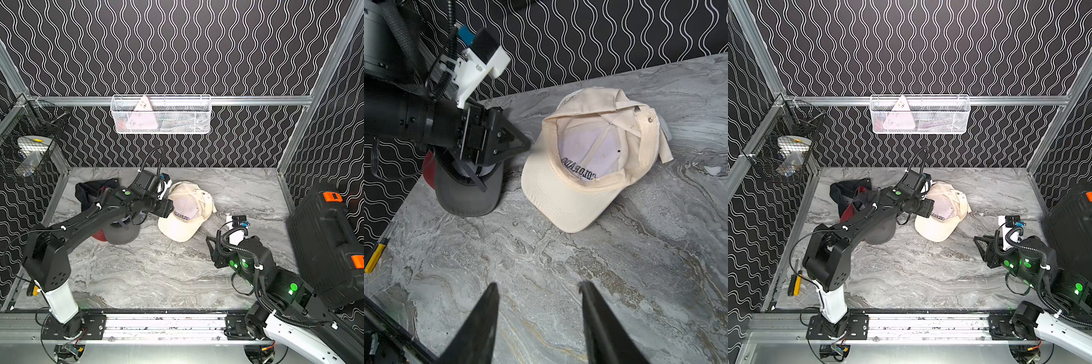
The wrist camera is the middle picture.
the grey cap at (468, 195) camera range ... 506mm
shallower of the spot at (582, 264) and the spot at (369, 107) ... the spot at (369, 107)
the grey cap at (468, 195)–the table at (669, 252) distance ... 433mm
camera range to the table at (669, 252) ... 311mm
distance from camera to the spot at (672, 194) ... 352mm
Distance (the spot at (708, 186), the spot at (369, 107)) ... 476mm
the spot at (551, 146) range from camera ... 373mm
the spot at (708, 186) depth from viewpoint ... 338mm
